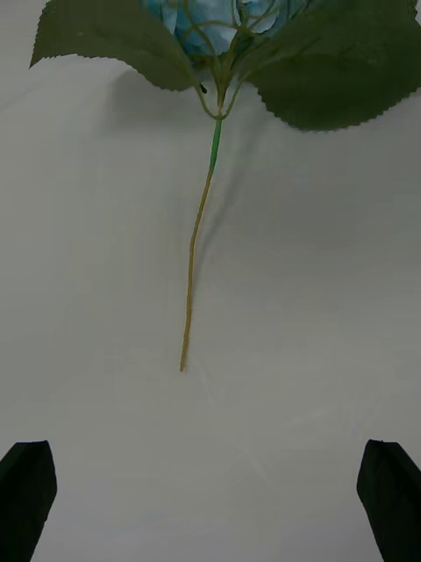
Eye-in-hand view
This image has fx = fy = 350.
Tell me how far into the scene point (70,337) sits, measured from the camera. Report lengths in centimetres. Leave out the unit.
27.8
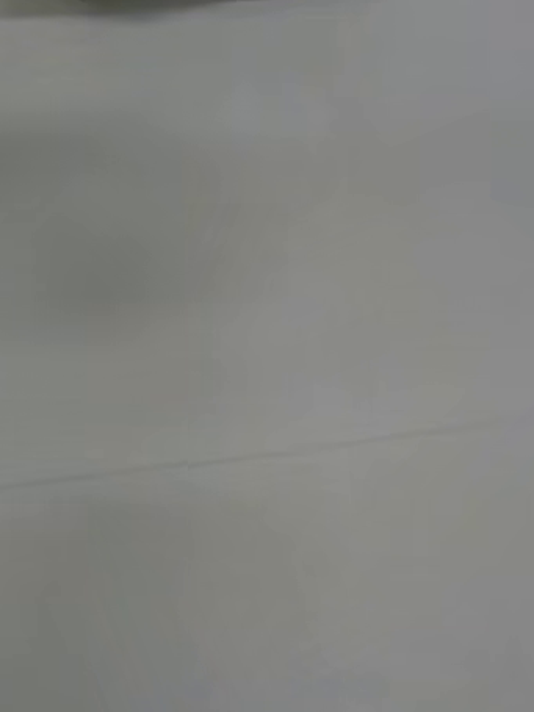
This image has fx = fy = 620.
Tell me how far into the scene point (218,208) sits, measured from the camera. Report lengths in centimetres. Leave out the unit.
46.1
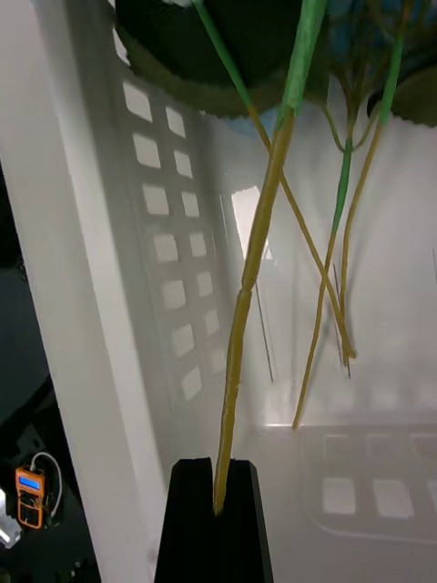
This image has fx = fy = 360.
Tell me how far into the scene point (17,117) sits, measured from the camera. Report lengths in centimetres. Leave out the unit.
30.1
